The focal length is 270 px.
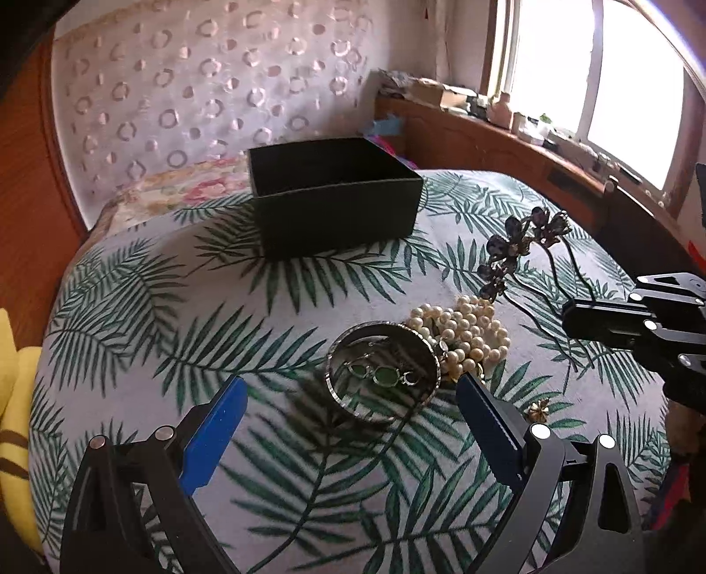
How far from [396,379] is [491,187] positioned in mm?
341

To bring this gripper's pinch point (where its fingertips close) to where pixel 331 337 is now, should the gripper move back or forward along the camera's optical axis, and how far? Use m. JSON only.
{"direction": "forward", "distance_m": 0.029}

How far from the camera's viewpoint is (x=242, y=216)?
0.245m

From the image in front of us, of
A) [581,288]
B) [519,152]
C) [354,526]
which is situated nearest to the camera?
[354,526]

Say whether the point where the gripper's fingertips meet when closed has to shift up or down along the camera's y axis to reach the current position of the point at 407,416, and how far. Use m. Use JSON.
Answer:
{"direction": "down", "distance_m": 0.024}

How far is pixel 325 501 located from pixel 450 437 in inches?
2.75

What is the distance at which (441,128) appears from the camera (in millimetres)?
1395

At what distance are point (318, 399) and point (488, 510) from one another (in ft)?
0.355

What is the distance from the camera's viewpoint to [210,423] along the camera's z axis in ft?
0.245

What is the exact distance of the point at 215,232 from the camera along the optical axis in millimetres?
227

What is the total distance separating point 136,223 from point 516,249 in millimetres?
1077

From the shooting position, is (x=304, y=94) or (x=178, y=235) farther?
(x=304, y=94)

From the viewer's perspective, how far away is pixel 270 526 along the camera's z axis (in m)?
0.086

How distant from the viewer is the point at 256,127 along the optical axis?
5.225ft

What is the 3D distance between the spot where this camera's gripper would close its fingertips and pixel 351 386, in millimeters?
14

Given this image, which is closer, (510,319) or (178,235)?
(510,319)

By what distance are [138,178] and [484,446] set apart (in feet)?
7.389

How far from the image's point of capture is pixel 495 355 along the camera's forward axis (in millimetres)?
148

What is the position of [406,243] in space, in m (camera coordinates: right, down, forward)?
(0.045, -0.049, 0.225)

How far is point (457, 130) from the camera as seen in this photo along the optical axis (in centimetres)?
129.8

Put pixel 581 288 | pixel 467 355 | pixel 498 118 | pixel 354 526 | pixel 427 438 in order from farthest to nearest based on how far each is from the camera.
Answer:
pixel 498 118
pixel 581 288
pixel 467 355
pixel 427 438
pixel 354 526

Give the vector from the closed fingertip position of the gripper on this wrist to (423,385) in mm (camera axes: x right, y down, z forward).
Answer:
(39, 12, 10)

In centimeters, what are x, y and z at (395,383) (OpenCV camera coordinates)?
(2.3, 4.4, 13.9)

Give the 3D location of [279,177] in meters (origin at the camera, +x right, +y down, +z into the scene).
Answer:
(-0.076, -0.128, 0.255)

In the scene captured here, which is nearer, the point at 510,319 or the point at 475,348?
the point at 475,348

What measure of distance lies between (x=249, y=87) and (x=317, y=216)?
1.952m

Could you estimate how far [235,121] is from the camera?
1482 millimetres
